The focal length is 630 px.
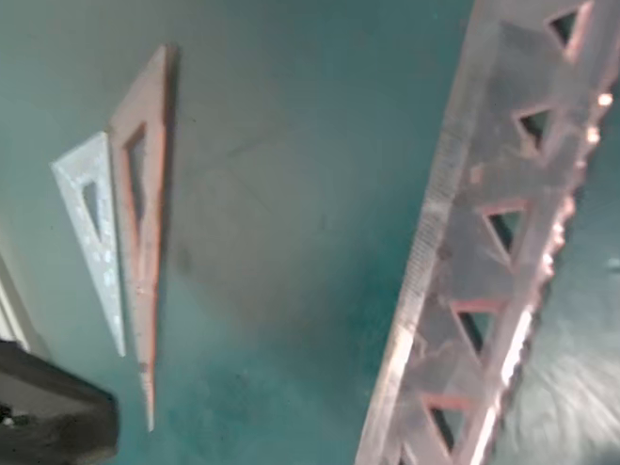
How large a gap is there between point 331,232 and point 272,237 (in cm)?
2.8

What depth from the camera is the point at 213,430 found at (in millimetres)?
212

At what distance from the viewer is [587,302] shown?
98 mm

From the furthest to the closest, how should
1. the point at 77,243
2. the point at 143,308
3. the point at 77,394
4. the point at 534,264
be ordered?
the point at 77,243 > the point at 143,308 > the point at 77,394 > the point at 534,264

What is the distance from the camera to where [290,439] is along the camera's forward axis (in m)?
0.173

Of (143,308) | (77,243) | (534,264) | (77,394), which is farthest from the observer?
(77,243)

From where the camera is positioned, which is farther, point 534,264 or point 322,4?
point 322,4

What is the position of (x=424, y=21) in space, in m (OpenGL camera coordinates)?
(0.024, 0.040, -0.128)

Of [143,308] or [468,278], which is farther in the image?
[143,308]

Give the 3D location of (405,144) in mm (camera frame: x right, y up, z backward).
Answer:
(21, 17, -133)

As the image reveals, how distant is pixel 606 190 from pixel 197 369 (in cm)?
16.0

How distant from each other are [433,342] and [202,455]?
4.80 inches

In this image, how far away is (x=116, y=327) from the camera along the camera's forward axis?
28.9 centimetres

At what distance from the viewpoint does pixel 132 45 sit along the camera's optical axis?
0.262m

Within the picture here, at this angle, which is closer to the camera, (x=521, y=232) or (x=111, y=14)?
(x=521, y=232)

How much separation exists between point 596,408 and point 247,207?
117 mm

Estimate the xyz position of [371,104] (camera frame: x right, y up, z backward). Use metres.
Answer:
(0.015, 0.027, -0.143)

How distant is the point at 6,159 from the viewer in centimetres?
46.3

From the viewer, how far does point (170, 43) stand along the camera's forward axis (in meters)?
0.232

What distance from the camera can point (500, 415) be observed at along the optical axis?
0.370ft

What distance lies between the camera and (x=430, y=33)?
5.00 inches

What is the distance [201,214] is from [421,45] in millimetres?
107

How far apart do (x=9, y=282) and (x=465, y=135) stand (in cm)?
43.1
